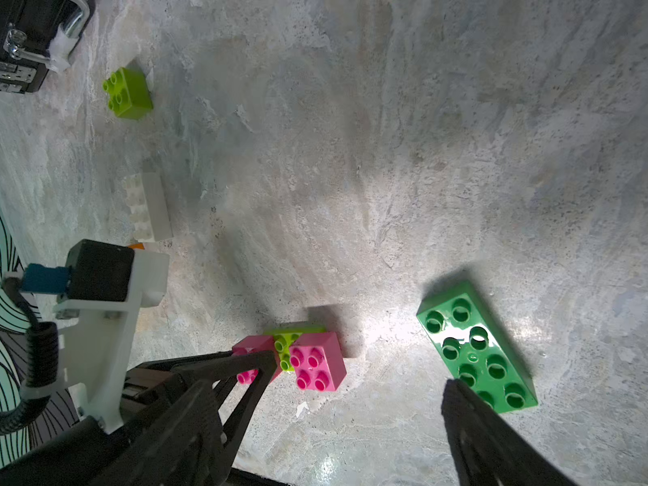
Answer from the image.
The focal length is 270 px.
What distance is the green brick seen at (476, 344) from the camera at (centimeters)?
The green brick seen at (476, 344) sits about 14.7 cm away.
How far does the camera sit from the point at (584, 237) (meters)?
I'd say 0.134 m.
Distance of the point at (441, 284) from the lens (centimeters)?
About 16.9 cm.
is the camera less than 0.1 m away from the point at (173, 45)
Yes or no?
no
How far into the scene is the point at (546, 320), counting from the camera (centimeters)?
14.8 cm.
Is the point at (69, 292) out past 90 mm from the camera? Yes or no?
yes
